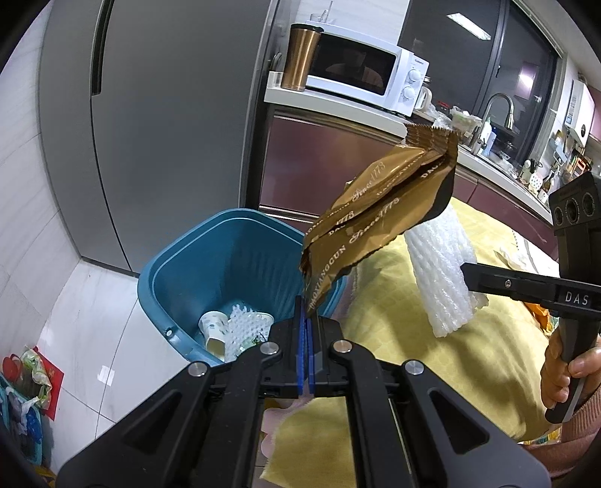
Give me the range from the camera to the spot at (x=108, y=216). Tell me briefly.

The camera is 0.580 meters from the spot at (x=108, y=216).

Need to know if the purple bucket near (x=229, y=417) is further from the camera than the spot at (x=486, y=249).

This photo doesn't show any purple bucket.

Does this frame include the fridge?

yes

